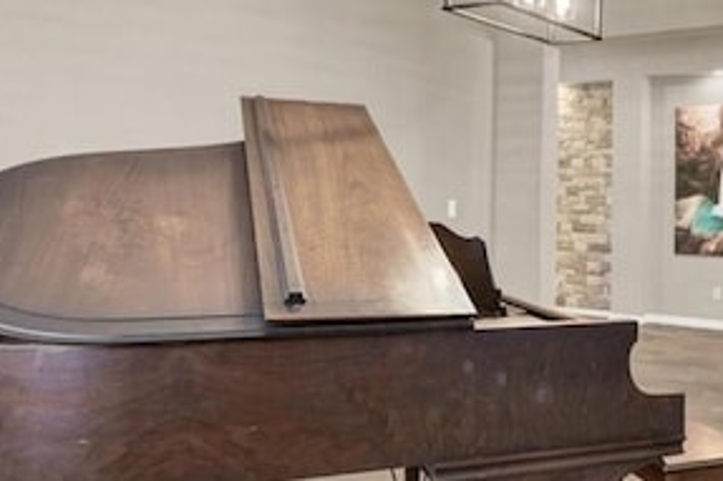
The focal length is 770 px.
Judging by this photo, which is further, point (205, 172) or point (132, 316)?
point (205, 172)

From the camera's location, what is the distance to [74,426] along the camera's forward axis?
4.86 ft

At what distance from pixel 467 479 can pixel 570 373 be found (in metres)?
0.31

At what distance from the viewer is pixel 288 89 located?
441 cm

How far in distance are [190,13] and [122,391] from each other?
9.47 feet

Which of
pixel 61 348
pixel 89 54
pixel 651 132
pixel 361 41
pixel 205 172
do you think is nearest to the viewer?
pixel 61 348

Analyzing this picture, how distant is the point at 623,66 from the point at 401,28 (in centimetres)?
293

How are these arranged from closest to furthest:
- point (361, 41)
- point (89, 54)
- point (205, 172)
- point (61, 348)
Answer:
point (61, 348) → point (205, 172) → point (89, 54) → point (361, 41)

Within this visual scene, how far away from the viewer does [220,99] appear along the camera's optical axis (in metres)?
4.14

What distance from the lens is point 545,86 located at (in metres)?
5.65

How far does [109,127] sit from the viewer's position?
3737mm

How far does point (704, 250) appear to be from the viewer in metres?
6.77

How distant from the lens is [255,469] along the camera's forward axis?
151cm

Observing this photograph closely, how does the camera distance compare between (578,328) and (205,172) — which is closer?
(578,328)

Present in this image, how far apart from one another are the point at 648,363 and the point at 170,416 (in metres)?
4.56

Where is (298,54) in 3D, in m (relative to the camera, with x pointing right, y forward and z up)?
(-0.33, 4.47, 1.07)

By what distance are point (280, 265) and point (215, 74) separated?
104 inches

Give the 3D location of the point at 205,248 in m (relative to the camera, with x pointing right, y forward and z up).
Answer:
(-0.33, 1.80, -0.01)

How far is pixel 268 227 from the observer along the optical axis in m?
1.81

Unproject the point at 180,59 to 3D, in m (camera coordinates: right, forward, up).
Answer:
(-0.86, 3.95, 0.90)

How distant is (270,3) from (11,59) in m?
1.39

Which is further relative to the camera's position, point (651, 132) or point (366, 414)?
point (651, 132)

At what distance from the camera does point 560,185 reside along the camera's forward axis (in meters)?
7.70
